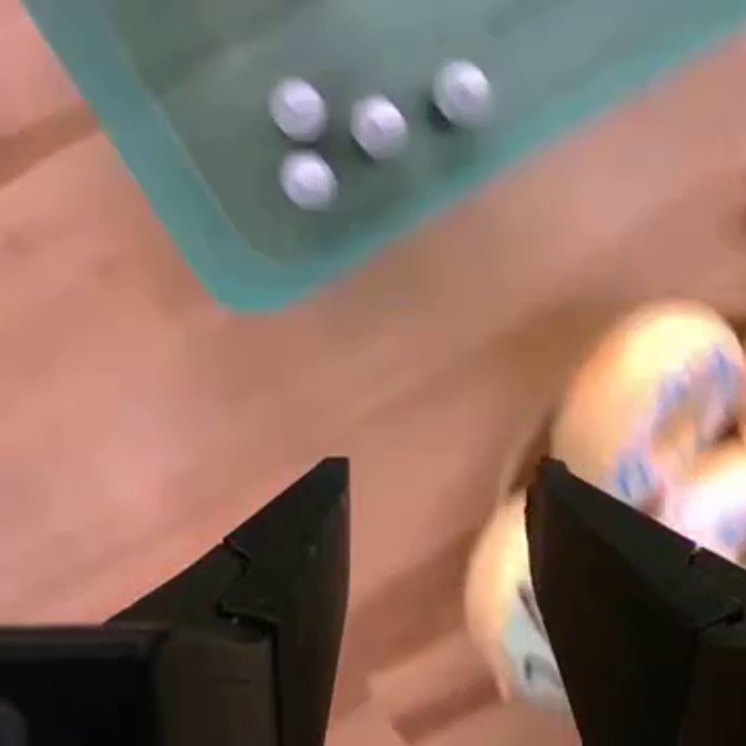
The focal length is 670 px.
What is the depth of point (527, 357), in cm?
28.6
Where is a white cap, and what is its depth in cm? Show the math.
Position in the image: (307, 177)
Edges: (308, 152), (308, 210)
Size in pixels = 210 - 152 = 58 px
Physical size ≈ 1.9 cm
Distance = focal length * physical size / size in pixels = 670 * 1.9 / 58 = 21.9 cm
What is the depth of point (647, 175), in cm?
27.2
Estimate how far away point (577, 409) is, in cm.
23.4
